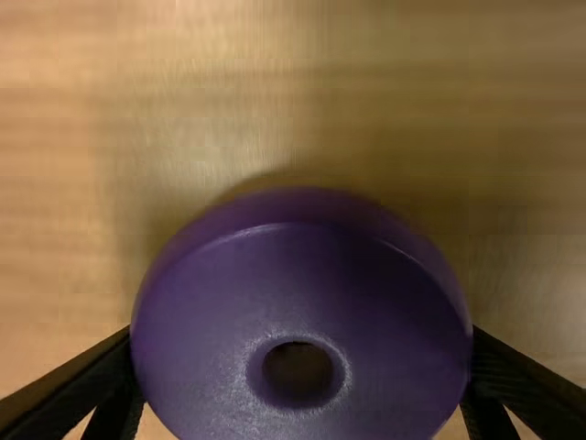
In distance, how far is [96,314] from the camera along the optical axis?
0.315 ft

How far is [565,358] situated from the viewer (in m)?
0.098

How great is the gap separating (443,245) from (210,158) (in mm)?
60

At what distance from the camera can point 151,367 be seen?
3.05 inches

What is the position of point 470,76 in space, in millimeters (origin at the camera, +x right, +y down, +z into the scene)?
(37, -30, 75)

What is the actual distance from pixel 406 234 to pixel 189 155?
0.167ft

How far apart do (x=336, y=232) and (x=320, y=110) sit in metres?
0.028

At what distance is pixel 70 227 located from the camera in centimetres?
8.8

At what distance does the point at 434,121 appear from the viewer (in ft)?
0.257

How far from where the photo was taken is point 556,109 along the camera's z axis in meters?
0.077

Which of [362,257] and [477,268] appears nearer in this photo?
[362,257]

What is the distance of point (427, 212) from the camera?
85 millimetres

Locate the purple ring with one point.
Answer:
(211, 368)

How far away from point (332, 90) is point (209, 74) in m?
0.027

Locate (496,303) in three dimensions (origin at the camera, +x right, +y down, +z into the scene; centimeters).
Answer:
(5.2, 2.2, 9.3)

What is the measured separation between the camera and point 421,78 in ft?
0.247

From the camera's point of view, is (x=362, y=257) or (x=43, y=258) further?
(x=43, y=258)
